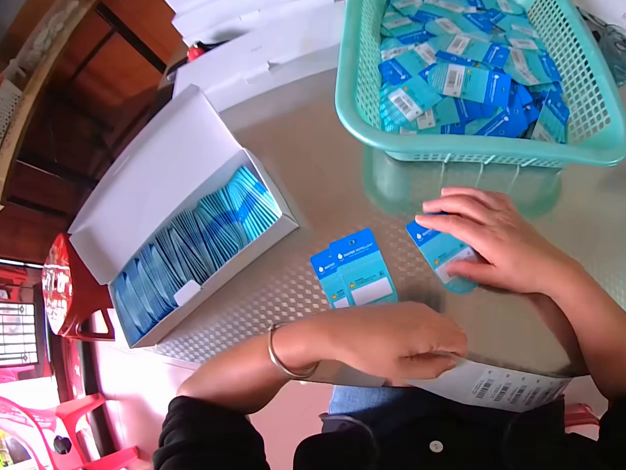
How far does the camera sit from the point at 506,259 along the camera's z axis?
236 millimetres

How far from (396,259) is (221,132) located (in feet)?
0.78

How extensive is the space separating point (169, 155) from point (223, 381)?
9.82 inches

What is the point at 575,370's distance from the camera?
0.25m

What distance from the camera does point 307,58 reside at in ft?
1.13

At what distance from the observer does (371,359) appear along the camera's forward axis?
218 millimetres

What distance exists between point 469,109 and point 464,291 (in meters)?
0.20

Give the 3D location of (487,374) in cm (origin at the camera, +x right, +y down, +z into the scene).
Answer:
(15.2, 12.5, 22.4)

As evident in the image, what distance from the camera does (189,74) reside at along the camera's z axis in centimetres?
39.5

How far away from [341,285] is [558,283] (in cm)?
21.7

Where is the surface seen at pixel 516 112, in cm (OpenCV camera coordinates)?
(21.3, -14.3, 26.5)

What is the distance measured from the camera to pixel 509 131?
0.27 meters

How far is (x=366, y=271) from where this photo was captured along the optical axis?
0.31 metres

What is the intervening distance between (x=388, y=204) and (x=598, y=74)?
13.21 inches

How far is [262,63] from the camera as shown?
35.5cm

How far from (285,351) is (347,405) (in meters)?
0.21

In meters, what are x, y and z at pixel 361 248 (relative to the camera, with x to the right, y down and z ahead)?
(0.050, 0.014, 0.318)

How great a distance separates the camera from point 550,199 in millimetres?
330
